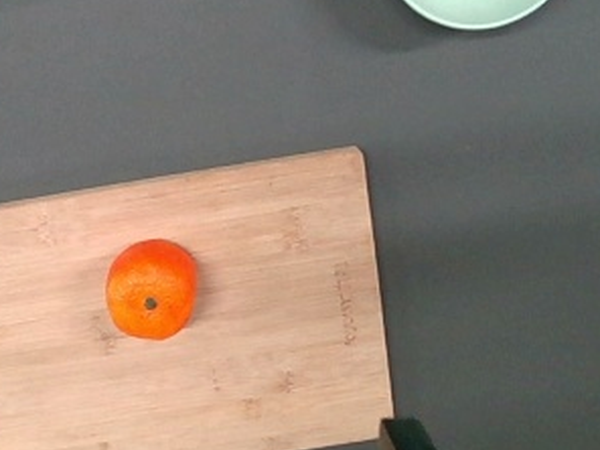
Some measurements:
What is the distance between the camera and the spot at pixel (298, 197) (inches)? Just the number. 22.9
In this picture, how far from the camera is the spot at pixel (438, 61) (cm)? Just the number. 57.9
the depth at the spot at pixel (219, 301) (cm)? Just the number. 60.1
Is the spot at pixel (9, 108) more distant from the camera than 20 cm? Yes
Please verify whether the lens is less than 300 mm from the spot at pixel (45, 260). No
